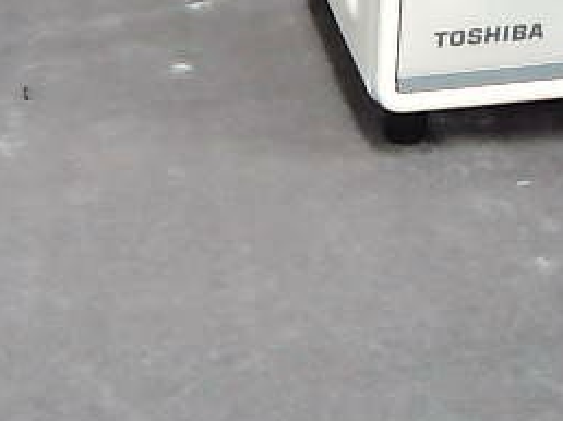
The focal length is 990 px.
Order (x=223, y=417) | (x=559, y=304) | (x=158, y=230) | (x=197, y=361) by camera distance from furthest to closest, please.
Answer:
(x=158, y=230), (x=559, y=304), (x=197, y=361), (x=223, y=417)

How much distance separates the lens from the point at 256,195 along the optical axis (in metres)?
0.394

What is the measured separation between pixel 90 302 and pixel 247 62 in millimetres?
201

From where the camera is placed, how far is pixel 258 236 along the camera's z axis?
37.0cm

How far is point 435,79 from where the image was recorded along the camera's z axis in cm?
39.4

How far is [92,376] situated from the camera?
30.5cm

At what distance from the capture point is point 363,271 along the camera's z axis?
35.0 cm

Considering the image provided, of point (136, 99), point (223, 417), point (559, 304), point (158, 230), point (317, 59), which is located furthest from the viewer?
point (317, 59)

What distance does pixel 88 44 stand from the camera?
0.526 meters

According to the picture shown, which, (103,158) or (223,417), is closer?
(223,417)

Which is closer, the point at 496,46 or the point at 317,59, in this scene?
the point at 496,46

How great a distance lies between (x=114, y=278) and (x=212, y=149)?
9.8 cm

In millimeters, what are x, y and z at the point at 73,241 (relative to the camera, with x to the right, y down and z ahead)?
(-79, 11, 369)

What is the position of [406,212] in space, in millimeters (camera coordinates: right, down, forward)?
(48, 1, 382)

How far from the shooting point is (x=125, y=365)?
0.309 metres

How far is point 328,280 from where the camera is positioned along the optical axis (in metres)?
0.346

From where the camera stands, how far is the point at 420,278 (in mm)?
346

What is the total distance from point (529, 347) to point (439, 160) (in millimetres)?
119

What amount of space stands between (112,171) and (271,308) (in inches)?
4.57

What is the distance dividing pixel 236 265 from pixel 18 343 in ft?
0.271

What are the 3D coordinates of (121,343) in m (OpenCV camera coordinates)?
(-0.052, 0.043, 0.319)

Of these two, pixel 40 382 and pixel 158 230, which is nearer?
pixel 40 382

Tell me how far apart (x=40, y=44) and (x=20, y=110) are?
0.077 metres
